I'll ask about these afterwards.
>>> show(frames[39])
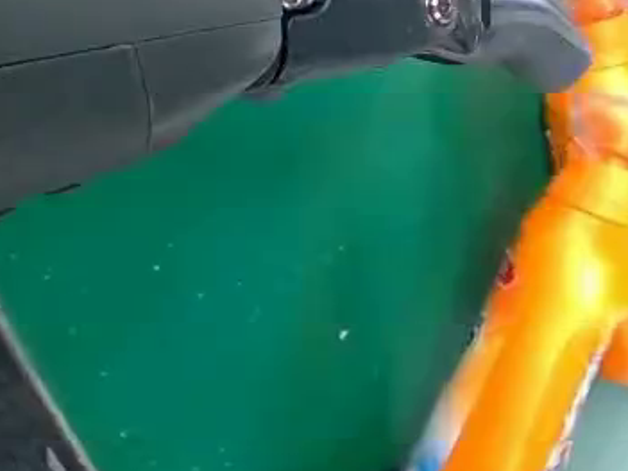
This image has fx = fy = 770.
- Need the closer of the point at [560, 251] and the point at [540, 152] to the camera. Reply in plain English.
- The point at [560, 251], I think.
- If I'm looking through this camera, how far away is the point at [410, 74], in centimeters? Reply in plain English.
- Looks like 36.1 cm.
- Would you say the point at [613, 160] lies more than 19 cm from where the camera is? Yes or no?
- yes
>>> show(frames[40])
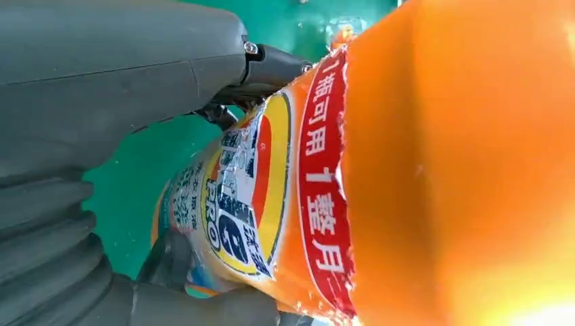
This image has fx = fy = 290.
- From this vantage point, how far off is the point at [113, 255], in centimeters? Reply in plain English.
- 26.3 cm or so.
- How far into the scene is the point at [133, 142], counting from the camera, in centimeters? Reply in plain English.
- About 25.1 cm from the camera.
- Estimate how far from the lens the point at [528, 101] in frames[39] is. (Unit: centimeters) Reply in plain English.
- 42.2 cm from the camera.
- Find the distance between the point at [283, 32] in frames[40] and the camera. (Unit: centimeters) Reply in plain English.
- About 35.9 cm.
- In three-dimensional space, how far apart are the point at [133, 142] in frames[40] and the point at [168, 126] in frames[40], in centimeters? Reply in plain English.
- I get 3.5 cm.
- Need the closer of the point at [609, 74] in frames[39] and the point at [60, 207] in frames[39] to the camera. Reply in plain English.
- The point at [60, 207] in frames[39] is nearer.
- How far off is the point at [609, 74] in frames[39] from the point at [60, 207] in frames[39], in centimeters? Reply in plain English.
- Just about 27.2 cm.
